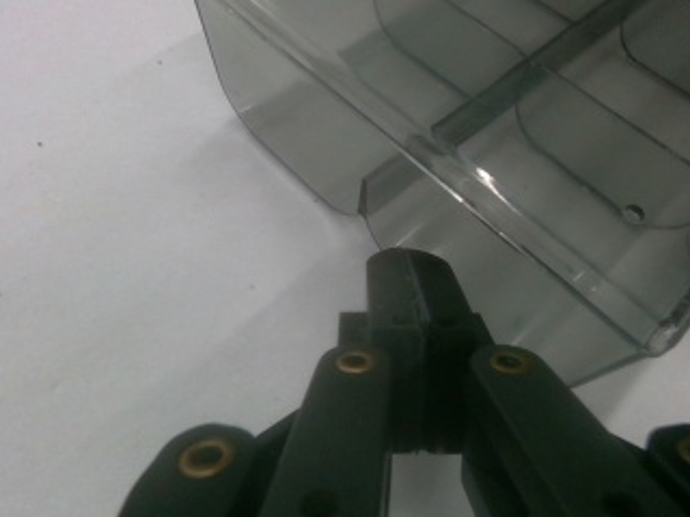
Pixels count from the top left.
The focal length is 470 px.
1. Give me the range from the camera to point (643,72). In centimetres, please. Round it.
approximately 16 cm
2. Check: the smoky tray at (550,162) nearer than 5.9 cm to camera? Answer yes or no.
no
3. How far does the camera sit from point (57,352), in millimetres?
approximately 111 mm
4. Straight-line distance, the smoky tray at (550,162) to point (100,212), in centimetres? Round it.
approximately 13 cm
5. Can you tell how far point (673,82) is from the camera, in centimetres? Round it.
approximately 15 cm
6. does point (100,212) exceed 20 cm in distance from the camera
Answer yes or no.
no
